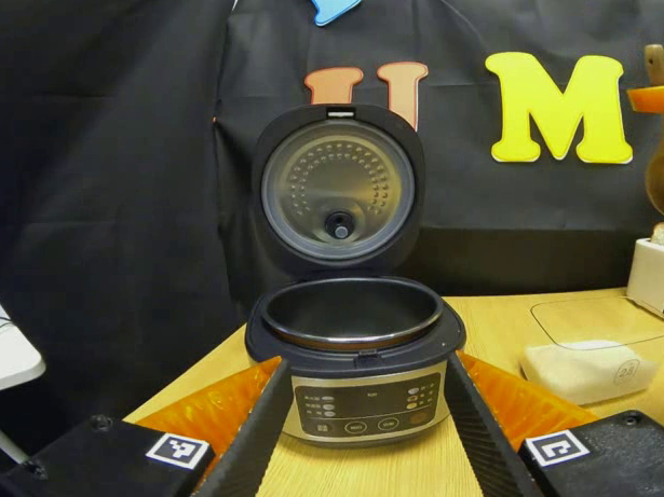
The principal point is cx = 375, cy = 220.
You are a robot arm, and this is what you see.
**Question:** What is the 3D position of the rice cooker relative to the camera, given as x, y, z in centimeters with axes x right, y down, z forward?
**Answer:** (-1.2, 12.1, 24.5)

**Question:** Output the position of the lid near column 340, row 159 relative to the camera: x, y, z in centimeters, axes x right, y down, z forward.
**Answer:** (-4.2, -8.0, 40.0)

